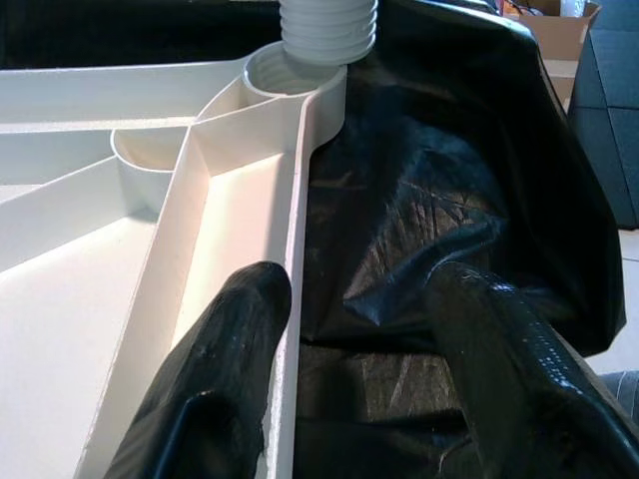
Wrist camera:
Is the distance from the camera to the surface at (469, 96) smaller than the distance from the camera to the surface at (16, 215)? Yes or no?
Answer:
No
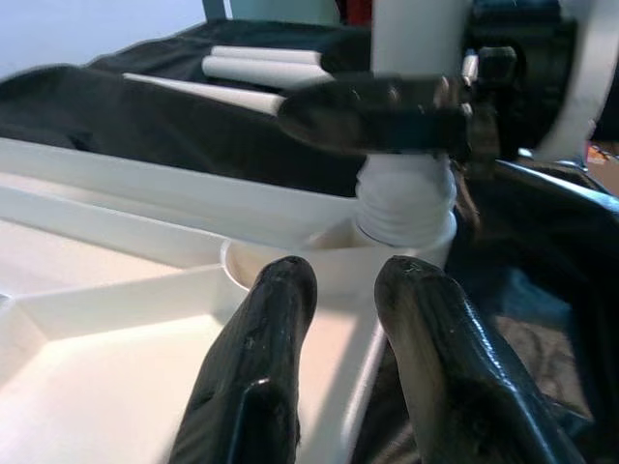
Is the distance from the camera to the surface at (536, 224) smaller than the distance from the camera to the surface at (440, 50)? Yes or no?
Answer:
No
